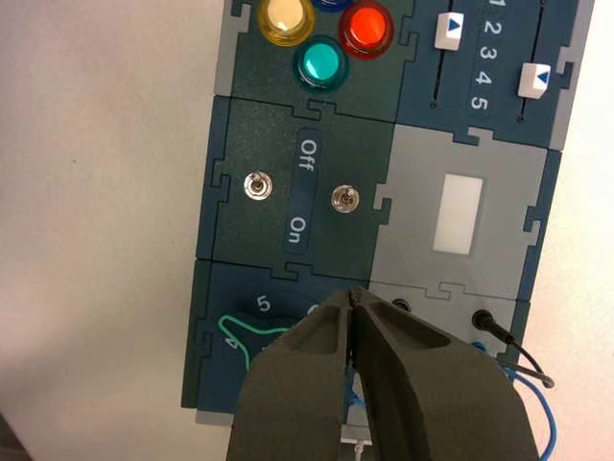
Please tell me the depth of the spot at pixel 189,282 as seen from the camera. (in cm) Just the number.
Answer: 34.7
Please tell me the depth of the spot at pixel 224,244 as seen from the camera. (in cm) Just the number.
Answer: 25.8
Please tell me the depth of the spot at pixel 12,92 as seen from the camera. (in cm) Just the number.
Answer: 31.9
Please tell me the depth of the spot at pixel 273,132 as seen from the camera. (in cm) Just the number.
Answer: 24.8
